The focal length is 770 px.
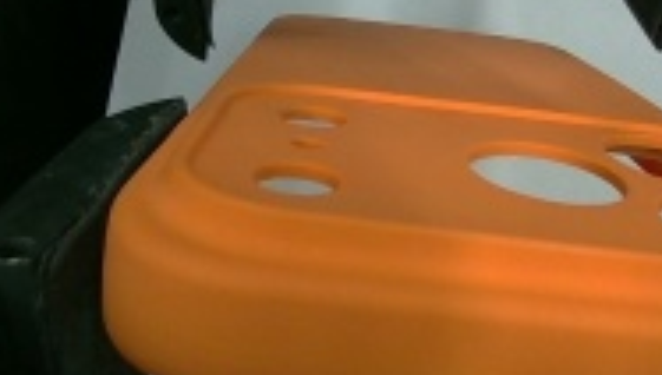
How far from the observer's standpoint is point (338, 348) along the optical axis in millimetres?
60

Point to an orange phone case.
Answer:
[500, 270]

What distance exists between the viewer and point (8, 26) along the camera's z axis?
11.62 inches

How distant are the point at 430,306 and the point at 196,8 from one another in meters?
0.096

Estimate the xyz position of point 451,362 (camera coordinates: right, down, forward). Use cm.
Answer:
(0.9, 1.3, 6.0)

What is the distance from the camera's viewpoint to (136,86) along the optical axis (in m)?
0.247

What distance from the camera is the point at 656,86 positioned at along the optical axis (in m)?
0.246

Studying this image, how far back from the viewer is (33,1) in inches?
12.12

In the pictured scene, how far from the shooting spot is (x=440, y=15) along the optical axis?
0.246m

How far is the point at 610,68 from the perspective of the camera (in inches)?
9.72

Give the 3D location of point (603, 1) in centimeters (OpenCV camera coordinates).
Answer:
(9.4, -6.3, 25.0)

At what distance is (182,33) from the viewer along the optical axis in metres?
0.143
